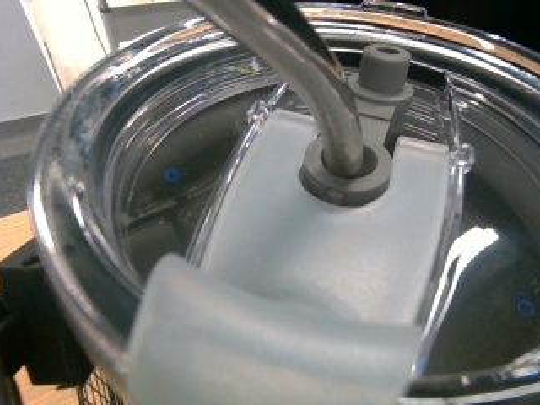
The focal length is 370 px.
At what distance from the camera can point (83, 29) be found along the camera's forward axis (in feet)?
7.23

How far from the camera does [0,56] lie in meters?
1.43

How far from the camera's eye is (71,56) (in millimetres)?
2134

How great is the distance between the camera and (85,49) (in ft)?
7.26

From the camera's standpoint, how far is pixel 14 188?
1373 millimetres

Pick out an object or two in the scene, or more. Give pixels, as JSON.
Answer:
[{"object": "bent metal straw", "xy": [314, 76]}, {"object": "clear lid", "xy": [534, 194]}]

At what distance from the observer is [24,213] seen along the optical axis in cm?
41.7

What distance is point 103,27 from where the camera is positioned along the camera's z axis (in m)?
1.63

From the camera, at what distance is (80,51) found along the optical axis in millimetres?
2185
